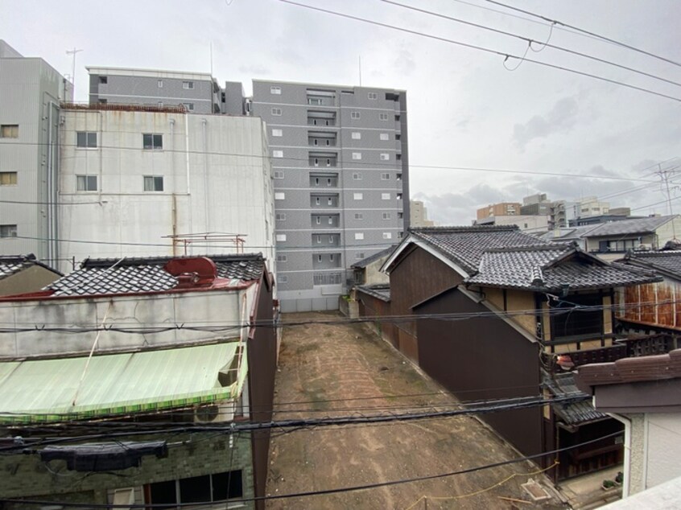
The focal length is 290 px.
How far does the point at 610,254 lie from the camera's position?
24.6 meters

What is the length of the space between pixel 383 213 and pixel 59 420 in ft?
118

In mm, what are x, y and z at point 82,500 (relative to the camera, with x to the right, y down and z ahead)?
(-4818, 4593, 5469)

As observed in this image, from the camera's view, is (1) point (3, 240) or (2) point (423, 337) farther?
(1) point (3, 240)

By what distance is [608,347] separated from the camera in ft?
27.3

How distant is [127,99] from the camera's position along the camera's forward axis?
31.5 m

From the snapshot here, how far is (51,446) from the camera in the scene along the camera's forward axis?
15.0 ft

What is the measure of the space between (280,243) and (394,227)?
1496cm

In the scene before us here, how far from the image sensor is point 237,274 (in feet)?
32.1

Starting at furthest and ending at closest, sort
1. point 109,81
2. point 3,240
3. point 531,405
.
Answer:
point 109,81 → point 3,240 → point 531,405

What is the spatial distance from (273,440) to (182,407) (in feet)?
20.5

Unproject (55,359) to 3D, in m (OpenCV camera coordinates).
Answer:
(-5.64, 2.07, 5.80)

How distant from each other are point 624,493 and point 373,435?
293 inches

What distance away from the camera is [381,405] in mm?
11133

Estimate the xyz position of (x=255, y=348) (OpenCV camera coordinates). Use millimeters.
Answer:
(-2198, 2427, 7578)

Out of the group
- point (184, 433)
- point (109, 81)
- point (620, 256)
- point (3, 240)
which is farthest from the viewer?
point (109, 81)

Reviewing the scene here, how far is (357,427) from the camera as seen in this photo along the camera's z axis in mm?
10078

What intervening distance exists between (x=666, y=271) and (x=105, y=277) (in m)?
17.2

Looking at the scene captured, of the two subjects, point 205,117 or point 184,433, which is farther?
point 205,117

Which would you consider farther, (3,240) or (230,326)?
(3,240)

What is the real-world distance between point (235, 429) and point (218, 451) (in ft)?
9.72

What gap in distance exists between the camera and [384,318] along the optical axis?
19.9 ft

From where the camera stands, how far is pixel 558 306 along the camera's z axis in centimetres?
827
